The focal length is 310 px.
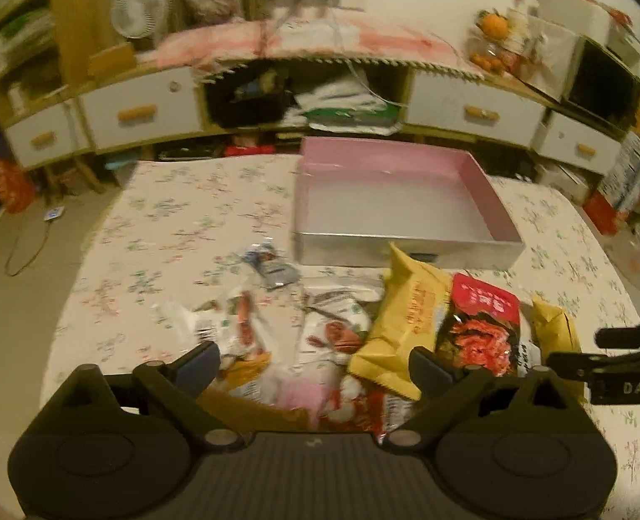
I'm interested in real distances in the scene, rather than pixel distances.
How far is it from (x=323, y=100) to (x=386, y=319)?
720 mm

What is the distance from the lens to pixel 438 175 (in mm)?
447

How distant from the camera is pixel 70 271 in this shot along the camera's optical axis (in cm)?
68.6

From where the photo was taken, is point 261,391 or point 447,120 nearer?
point 261,391

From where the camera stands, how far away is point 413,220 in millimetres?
376

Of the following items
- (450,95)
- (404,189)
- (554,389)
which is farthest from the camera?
(450,95)

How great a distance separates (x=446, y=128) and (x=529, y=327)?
70.8 cm

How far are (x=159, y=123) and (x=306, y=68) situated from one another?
448 millimetres

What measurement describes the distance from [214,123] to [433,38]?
26.64 inches

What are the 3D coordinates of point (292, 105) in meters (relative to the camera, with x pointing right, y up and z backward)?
(-0.073, 0.424, -0.780)

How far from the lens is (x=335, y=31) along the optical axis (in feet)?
2.096

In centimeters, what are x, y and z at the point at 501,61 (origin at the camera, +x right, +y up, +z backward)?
(61.5, 67.9, -75.7)

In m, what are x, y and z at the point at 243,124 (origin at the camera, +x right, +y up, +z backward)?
(-0.202, 0.364, -0.762)

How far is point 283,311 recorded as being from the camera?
0.281m

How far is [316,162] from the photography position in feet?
1.444

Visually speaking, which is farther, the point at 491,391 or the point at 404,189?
the point at 404,189

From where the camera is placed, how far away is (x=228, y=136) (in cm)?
83.1

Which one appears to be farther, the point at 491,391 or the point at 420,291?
the point at 420,291

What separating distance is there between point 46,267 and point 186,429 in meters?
1.035

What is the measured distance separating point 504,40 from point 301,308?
42.87 inches

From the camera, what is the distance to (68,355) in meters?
0.218

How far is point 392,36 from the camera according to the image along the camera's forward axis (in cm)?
65.5

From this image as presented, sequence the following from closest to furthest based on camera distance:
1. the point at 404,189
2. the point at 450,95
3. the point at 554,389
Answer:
1. the point at 554,389
2. the point at 404,189
3. the point at 450,95
